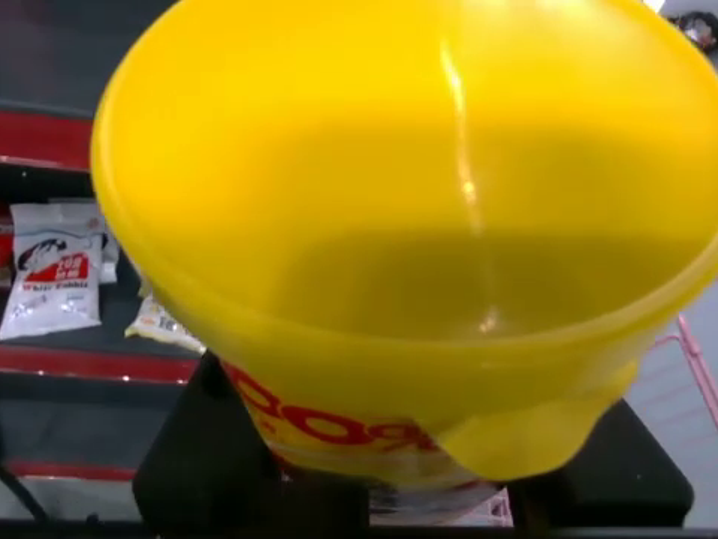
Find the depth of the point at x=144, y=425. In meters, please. 1.006 m.
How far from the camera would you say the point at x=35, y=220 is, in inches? 29.2 in.
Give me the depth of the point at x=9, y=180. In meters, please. 0.808 m.
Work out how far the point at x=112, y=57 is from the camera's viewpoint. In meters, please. 0.436 m.
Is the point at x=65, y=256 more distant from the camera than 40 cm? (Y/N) Y.
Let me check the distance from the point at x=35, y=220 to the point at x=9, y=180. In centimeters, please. 13.6 cm.
